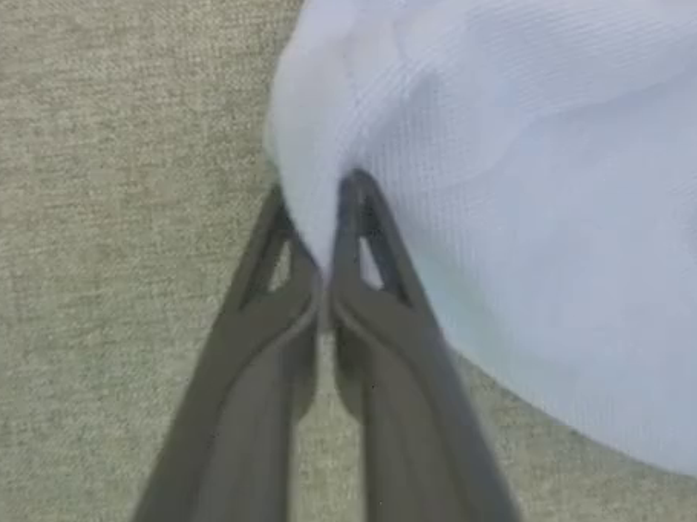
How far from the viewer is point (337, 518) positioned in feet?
0.508

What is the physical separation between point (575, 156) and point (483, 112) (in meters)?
0.024

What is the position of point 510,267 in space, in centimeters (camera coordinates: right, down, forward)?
(3.0, 0.1, 14.2)

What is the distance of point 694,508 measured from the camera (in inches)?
6.75

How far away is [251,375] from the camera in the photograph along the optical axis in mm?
76

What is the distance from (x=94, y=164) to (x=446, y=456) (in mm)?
97

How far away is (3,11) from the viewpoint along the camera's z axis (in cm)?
13.3

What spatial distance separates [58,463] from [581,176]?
11.4 cm

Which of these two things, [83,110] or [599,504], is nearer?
[83,110]

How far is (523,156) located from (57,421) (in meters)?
0.101

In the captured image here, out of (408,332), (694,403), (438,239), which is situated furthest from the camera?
(694,403)

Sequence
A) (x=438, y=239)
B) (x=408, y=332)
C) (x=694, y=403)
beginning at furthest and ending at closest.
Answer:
(x=694, y=403) > (x=438, y=239) > (x=408, y=332)

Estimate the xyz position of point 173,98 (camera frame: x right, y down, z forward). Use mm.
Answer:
(-33, -31, 139)

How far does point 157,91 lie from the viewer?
0.138 m

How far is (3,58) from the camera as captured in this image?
13.4 centimetres

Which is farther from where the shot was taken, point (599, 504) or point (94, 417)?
point (599, 504)

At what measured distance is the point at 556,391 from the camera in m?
0.153

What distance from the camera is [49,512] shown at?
14.8 cm

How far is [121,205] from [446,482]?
0.094 metres

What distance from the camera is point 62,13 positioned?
13.4cm

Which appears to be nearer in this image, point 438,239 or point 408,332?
point 408,332

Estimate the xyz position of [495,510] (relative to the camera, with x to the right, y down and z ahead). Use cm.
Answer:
(1.2, 2.0, 6.5)
